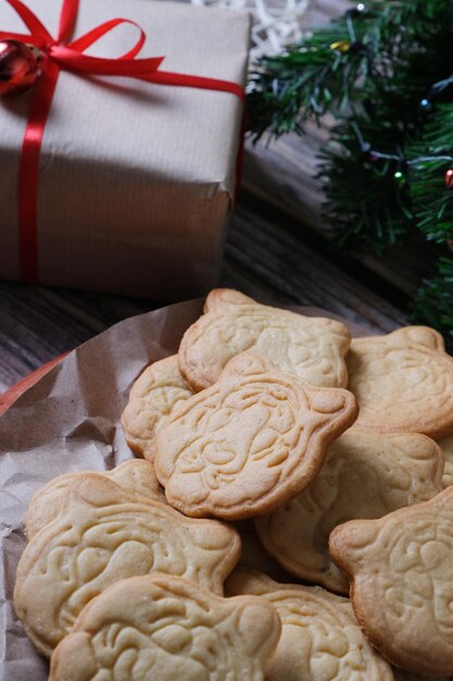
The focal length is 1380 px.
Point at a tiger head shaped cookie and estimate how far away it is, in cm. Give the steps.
Location: (112, 554)
Edge pixels: (16, 582), (231, 528)
Size in pixels = sqrt((231 - 16)^2 + (582 - 528)^2) = 222 px
Physical size ≈ 7.0 cm
Distance from the camera = focal length * physical size / size in pixels = 1380 * 7.0 / 222 = 43.5 cm
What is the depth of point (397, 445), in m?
0.474
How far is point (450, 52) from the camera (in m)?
0.593
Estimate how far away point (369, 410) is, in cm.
49.7
